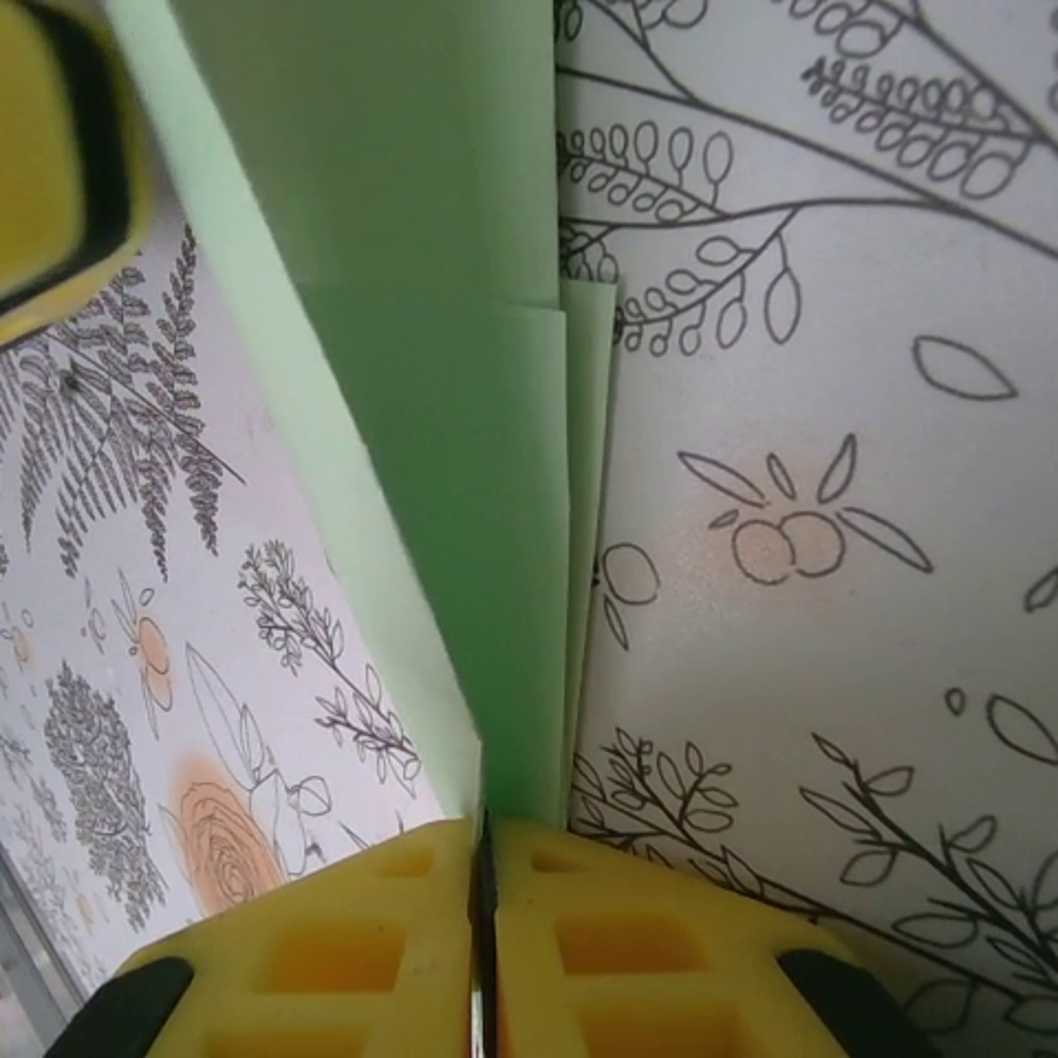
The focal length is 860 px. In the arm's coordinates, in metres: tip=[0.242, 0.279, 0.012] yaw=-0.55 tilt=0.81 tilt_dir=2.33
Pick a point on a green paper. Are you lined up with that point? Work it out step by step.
Green paper: at (589, 303)
Where the gripper would land if it went straight down: (501, 844)
Gap right in the picture: about 0.012 m
Gap up in the picture: about 0.058 m
Picture right, in the arm's axes = (cos(yaw), sin(yaw)) = (cos(-0.55), sin(-0.55)) = (0.853, -0.523)
Picture up, in the arm's axes = (-sin(yaw), cos(yaw)) = (0.523, 0.853)
Move = gap right * picture right + gap up * picture up = 0.012 * (0.853, -0.523) + 0.058 * (0.523, 0.853) = (0.041, 0.043) m
Target = tip + move = (0.242, 0.279) + (0.041, 0.043) = (0.283, 0.322) m
Length of the move = sqrt(0.041^2 + 0.043^2) = 0.059 m
Lined up (within 0.02 m)? 0.059 >= 0.02, so no
